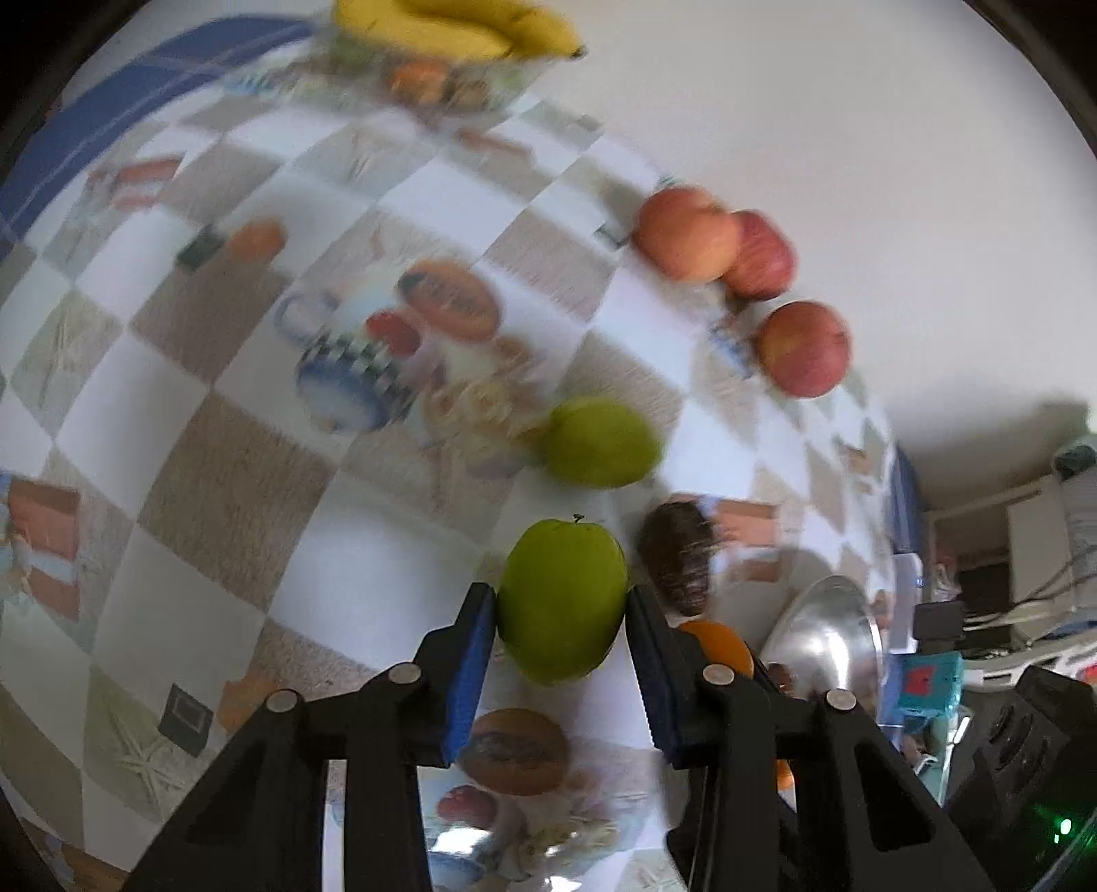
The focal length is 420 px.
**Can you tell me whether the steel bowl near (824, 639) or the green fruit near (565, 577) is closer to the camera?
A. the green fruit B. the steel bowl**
A

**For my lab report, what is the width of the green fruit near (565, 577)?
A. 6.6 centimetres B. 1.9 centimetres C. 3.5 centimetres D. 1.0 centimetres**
C

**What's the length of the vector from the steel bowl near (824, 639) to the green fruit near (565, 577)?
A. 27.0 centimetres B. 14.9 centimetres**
A

